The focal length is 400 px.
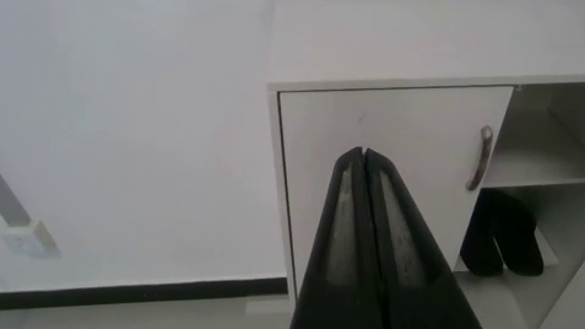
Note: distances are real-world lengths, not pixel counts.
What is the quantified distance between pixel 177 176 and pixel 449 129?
1.764 feet

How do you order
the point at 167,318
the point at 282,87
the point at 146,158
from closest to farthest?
the point at 282,87
the point at 146,158
the point at 167,318

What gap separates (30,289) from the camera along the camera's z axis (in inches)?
38.82

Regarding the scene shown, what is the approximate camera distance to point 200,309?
98.9 centimetres

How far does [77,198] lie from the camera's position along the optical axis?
0.81m

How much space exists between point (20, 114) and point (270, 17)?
44.1 centimetres

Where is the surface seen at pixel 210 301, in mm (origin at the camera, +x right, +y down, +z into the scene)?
(-202, 342, 1007)

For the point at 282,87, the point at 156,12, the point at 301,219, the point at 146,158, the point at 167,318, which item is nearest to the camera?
the point at 282,87

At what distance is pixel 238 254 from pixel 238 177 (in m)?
0.23

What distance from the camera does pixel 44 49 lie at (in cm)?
62.5

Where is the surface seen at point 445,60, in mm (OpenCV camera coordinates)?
(152, -102, 385)

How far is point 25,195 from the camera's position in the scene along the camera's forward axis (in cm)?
80.4

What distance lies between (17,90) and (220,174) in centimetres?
33.7

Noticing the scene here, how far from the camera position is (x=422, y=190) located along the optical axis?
44.5 centimetres

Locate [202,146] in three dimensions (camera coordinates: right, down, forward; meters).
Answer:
(-0.157, -0.031, 0.733)

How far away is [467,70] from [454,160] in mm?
99

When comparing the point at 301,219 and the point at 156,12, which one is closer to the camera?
the point at 301,219

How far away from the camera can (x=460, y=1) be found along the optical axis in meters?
0.53

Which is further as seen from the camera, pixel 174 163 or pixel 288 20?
pixel 174 163

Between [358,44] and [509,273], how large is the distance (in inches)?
26.92

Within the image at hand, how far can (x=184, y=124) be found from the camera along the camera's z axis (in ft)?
2.31

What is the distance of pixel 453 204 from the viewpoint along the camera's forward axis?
0.46 m

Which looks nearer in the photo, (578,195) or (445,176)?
(445,176)
